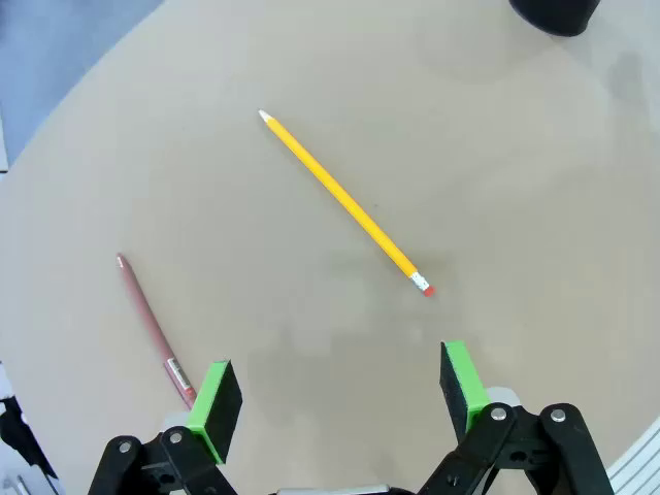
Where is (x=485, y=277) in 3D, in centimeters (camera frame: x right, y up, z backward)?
(10.4, -1.5, -24.0)

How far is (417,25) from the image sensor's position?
0.868 ft

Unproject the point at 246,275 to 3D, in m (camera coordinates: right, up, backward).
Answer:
(-0.062, -0.015, -0.266)

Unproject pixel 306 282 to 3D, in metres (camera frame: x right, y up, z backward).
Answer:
(-0.018, -0.018, -0.259)

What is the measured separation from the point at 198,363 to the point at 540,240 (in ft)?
0.877

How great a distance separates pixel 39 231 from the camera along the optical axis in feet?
1.015

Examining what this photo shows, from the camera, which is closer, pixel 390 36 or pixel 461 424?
pixel 461 424

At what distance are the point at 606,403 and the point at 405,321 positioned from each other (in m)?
0.176

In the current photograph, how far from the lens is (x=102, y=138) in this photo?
0.304 m

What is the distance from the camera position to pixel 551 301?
23.0 cm

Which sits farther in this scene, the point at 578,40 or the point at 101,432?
the point at 101,432

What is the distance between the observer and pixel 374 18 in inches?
10.66

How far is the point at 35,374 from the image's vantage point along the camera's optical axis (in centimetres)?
29.6

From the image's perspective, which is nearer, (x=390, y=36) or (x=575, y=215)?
(x=575, y=215)

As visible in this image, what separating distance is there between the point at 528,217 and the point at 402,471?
0.202m

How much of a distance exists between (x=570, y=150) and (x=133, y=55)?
413 millimetres

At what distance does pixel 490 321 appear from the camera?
0.236m

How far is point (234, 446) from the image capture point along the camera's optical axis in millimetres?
255

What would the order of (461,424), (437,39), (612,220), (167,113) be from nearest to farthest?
(461,424) < (612,220) < (437,39) < (167,113)

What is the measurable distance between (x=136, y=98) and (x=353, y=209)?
23.8cm

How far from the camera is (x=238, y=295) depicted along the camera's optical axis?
26.6 cm

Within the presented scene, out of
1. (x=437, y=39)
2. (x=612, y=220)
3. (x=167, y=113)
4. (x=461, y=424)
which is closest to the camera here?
(x=461, y=424)

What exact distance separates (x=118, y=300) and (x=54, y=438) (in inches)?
7.69
